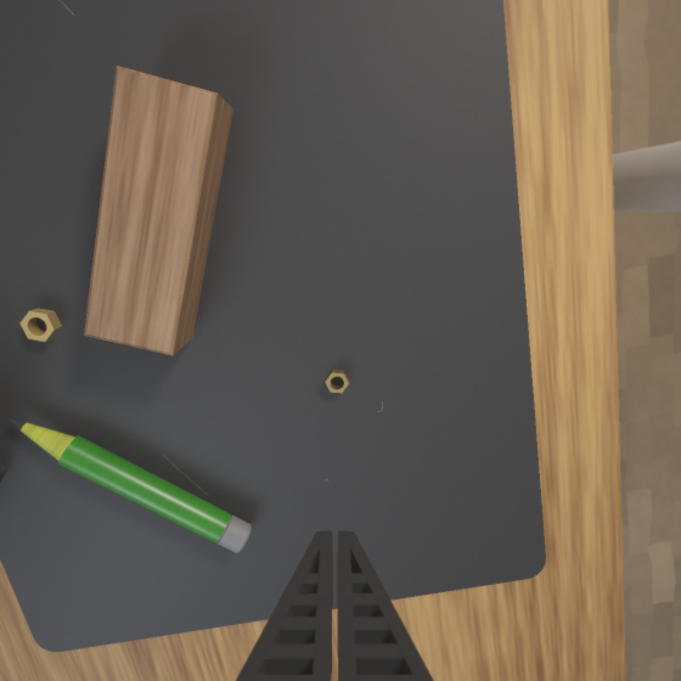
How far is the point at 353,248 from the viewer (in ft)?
0.705

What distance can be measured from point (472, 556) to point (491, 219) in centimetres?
17.3

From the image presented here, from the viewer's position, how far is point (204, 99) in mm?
170

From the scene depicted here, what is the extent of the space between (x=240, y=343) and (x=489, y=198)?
128mm

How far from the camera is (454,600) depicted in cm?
26.6

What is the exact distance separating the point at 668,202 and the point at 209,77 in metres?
0.649

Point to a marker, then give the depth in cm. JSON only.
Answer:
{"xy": [140, 485], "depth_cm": 22.9}

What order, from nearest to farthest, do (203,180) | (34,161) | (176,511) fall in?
(203,180) < (34,161) < (176,511)

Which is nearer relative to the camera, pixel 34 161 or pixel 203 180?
pixel 203 180

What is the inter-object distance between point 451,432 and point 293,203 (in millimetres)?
131

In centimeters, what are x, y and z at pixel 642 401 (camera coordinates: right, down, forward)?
(70.0, 14.2, 112.6)

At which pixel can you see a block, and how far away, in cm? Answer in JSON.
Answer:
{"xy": [156, 210], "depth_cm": 18.0}

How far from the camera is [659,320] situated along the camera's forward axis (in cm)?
107.6

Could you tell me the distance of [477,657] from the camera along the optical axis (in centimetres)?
27.6

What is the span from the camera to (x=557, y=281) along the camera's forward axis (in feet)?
0.725

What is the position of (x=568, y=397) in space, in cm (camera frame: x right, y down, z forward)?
(11.1, 2.7, 23.6)

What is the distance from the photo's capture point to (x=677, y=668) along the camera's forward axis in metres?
1.333

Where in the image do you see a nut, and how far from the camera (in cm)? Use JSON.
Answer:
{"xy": [337, 388], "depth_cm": 22.8}

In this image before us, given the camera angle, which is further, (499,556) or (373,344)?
(499,556)

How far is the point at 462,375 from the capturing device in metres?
0.231
